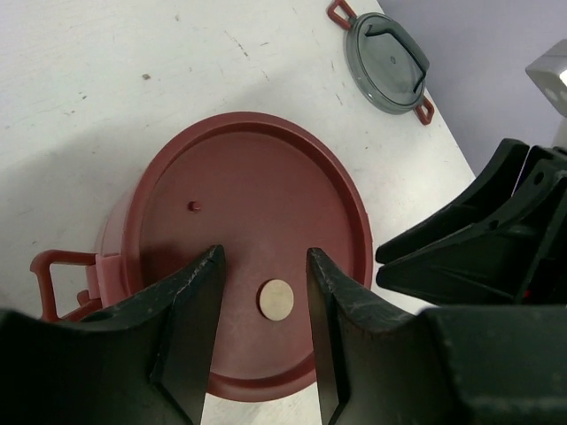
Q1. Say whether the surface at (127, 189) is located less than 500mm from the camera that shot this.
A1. Yes

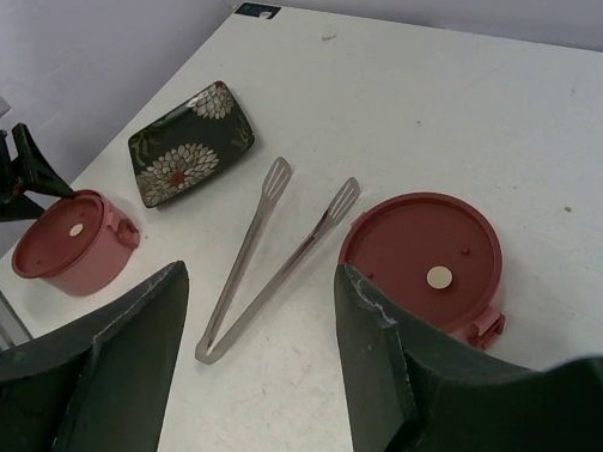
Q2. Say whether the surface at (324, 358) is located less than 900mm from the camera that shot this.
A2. Yes

